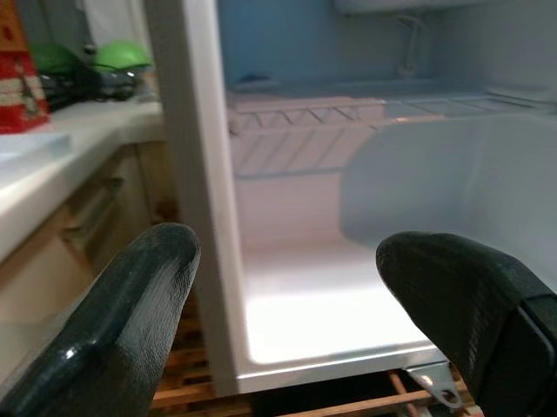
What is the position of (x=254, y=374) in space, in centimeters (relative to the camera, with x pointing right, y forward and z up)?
(-2.4, 31.6, -15.0)

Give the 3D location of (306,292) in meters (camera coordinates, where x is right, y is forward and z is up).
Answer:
(0.029, 0.393, -0.094)

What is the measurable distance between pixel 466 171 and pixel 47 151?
0.543 metres

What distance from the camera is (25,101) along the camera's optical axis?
0.604 meters

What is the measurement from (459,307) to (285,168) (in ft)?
1.218

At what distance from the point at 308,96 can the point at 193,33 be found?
260 mm

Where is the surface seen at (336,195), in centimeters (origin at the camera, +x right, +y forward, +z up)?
(7.2, 46.4, 1.5)

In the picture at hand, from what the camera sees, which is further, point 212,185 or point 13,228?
point 13,228

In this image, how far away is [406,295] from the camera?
9.3 centimetres

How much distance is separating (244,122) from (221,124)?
0.536ft

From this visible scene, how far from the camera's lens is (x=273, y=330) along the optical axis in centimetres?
34.5

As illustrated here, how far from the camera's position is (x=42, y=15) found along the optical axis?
873mm

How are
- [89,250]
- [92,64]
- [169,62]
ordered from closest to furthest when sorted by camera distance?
[169,62] → [89,250] → [92,64]

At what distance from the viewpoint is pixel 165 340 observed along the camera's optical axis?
3.09 inches

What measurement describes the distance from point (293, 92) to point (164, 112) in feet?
0.896

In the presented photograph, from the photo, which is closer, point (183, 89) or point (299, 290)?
point (183, 89)

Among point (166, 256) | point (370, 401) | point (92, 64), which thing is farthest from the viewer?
point (92, 64)

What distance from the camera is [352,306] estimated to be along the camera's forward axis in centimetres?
37.6

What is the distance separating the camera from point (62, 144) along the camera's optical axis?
0.463 meters

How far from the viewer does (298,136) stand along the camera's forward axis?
1.384 feet

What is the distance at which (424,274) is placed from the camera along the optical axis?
0.277 feet

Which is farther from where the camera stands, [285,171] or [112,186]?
[112,186]

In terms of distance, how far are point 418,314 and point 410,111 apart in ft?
1.210
